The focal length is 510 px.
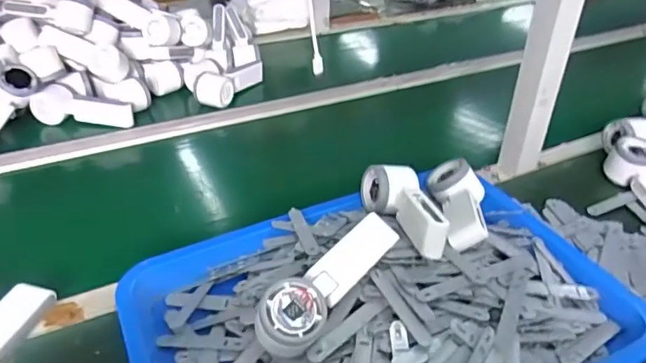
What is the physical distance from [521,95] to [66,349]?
25.08 inches

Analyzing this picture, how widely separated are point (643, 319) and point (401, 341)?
255mm

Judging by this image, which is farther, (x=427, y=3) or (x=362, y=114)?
(x=362, y=114)

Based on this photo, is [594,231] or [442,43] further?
[442,43]

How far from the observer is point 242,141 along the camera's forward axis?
2005 mm

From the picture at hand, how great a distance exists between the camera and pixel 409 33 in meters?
1.688

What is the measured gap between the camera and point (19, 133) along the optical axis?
2.976ft

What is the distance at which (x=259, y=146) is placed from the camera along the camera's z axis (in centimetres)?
200.8

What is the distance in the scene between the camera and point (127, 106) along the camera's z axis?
0.888 meters

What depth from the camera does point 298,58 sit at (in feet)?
4.444

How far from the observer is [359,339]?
46.1 centimetres

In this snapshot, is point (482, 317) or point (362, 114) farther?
point (362, 114)

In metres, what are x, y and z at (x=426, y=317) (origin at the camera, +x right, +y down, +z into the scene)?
(0.093, 0.123, 0.458)

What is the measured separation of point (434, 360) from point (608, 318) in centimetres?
22.3

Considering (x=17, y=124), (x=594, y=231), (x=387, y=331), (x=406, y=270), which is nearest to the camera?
(x=387, y=331)

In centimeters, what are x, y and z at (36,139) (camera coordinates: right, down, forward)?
(-52.5, -7.6, 92.9)

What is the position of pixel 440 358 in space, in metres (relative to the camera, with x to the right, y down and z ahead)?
(0.101, 0.153, 0.437)

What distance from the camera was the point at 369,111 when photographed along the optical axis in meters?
1.858

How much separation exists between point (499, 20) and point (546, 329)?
1388 mm

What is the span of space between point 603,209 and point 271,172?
1487mm

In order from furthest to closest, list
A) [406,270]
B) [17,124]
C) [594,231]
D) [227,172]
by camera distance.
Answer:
[227,172] → [17,124] → [594,231] → [406,270]

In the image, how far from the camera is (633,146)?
2.435 ft

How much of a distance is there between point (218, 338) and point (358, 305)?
0.142 m
